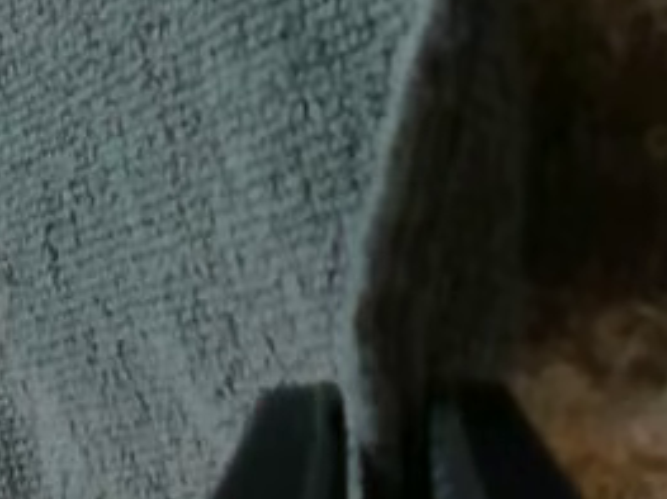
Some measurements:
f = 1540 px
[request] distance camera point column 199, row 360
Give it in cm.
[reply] 16.5
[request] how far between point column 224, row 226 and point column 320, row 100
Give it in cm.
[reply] 2.2
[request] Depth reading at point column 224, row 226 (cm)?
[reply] 15.4
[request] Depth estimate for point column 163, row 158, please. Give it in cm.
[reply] 15.8
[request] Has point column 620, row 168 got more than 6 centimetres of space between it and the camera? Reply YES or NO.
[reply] YES
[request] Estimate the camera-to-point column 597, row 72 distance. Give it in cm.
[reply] 13.3
